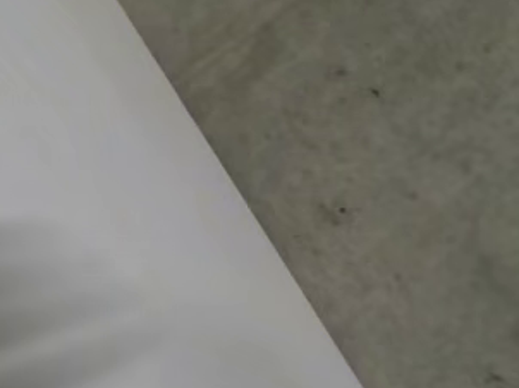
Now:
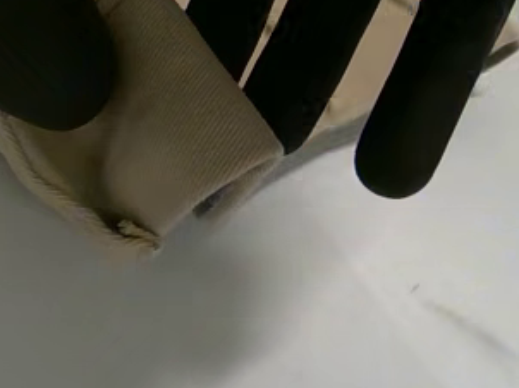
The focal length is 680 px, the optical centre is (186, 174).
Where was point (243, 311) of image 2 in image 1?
out of view
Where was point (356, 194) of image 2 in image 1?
out of view
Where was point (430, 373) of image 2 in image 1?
out of view
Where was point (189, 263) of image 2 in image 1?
out of view
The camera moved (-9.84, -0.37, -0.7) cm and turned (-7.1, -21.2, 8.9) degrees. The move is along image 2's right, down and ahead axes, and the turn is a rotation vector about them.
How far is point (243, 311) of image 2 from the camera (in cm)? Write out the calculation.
Match in image 1: out of view, so can't triangulate
Depth by eye ≈ 19.0 cm
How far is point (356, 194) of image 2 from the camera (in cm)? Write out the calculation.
Match in image 1: out of view, so can't triangulate
Depth by eye ≈ 25.3 cm
